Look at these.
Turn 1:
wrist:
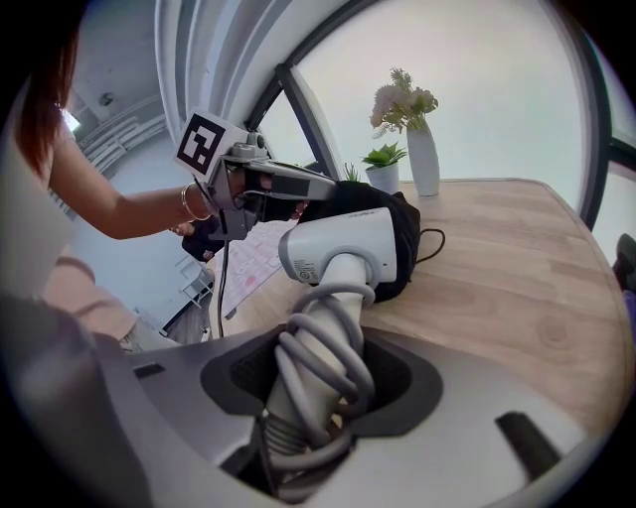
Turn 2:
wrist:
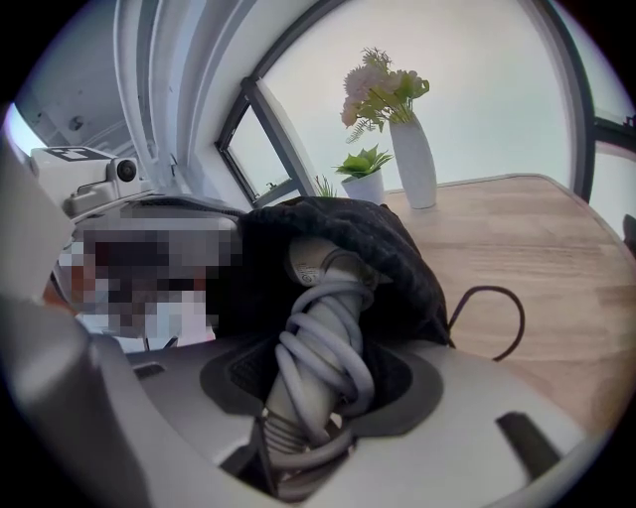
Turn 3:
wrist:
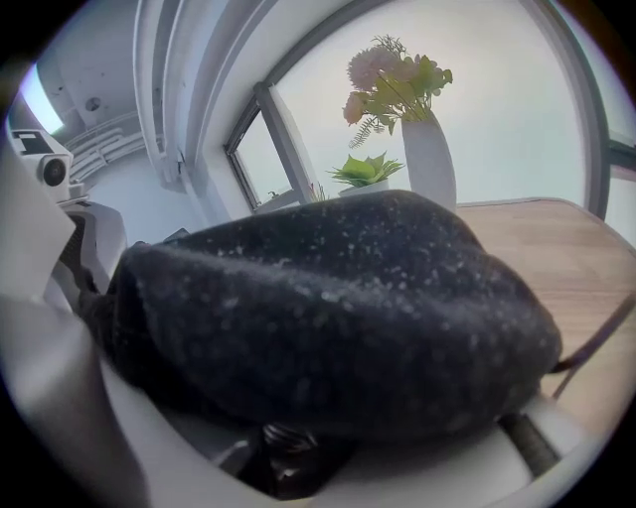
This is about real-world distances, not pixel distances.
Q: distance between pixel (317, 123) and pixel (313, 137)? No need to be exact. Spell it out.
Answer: Ten centimetres.
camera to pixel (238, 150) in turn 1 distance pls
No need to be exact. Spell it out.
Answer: Thirteen centimetres.
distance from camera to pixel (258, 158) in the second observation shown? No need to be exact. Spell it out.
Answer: One hundred twenty-four centimetres.
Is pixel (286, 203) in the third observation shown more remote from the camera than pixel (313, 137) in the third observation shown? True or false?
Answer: True.
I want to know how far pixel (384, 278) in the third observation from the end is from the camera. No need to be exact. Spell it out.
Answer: Twelve centimetres.
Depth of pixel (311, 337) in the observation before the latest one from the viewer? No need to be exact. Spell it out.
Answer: Seven centimetres.
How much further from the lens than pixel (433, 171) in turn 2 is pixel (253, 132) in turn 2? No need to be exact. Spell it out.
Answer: Eighty centimetres.
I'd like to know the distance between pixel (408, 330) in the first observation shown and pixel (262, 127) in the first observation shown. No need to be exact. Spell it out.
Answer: Two hundred eight centimetres.
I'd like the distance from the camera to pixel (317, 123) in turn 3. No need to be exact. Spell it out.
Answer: Seventy-eight centimetres.
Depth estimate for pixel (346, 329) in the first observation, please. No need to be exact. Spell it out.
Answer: Eight centimetres.
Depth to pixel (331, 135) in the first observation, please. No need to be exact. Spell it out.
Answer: One hundred centimetres.
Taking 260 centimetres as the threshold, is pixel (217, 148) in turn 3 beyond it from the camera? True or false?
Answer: False.
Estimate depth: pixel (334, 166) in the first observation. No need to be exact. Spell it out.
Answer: One hundred fourteen centimetres.
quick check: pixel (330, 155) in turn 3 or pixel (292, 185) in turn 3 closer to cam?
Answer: Pixel (330, 155) in turn 3.
